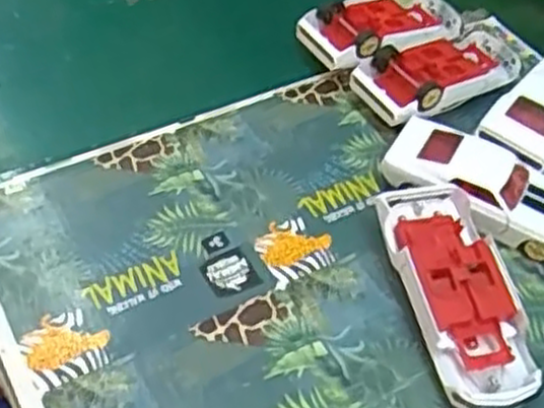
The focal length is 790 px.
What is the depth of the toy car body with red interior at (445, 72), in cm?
56.7
